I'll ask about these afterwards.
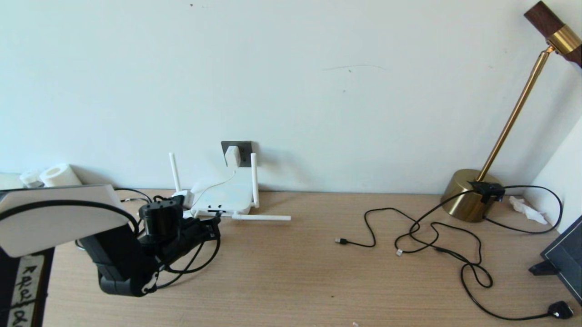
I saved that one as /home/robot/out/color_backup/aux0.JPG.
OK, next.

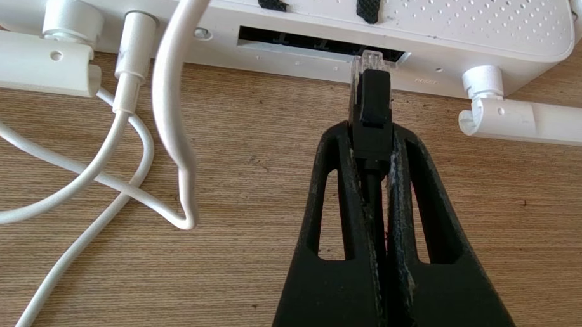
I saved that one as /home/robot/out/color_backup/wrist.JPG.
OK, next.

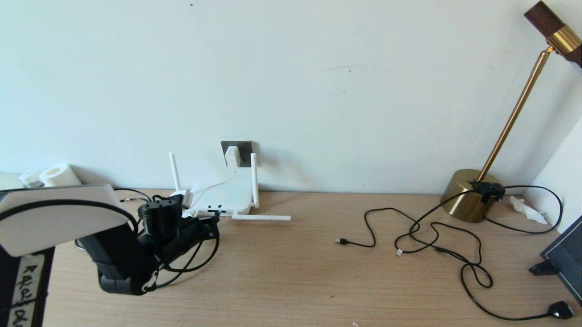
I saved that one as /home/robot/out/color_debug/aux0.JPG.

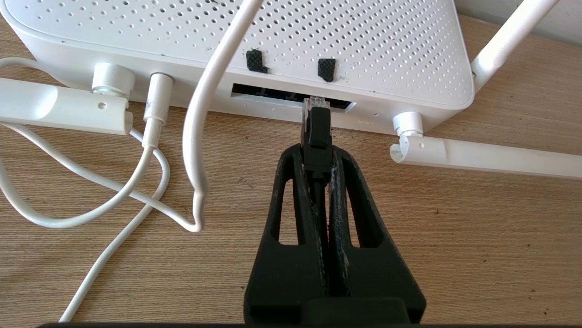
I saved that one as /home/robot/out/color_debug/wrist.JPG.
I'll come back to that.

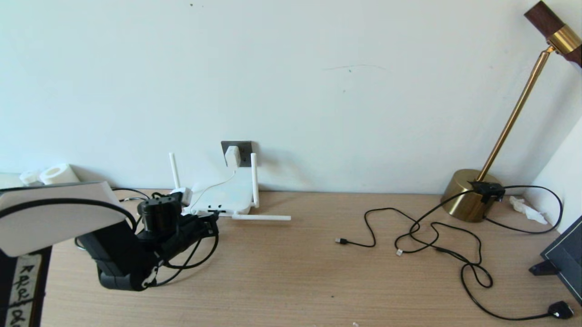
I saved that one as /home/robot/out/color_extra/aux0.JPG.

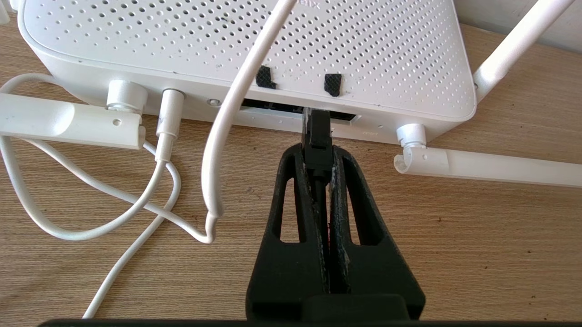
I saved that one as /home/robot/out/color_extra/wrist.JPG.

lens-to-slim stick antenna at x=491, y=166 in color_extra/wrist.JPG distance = 17.1 centimetres.
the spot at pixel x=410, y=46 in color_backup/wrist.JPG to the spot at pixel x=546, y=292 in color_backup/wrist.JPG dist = 11.3 centimetres.
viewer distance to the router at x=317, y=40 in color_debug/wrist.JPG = 14.7 centimetres.
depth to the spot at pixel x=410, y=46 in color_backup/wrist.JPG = 14.4 centimetres.
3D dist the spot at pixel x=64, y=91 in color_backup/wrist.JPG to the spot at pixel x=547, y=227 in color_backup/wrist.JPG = 18.5 centimetres.
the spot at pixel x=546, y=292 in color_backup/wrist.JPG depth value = 15.6 centimetres.
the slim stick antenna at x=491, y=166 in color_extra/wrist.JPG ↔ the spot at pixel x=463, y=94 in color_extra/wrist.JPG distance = 4.5 centimetres.
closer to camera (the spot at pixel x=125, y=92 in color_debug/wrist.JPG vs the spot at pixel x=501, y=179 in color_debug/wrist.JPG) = The spot at pixel x=125, y=92 in color_debug/wrist.JPG.
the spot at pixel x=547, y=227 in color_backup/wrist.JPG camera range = 16.5 centimetres.
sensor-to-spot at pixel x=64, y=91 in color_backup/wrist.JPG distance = 12.5 centimetres.
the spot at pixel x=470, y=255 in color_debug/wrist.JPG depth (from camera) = 17.2 centimetres.
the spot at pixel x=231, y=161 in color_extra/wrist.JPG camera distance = 15.4 centimetres.
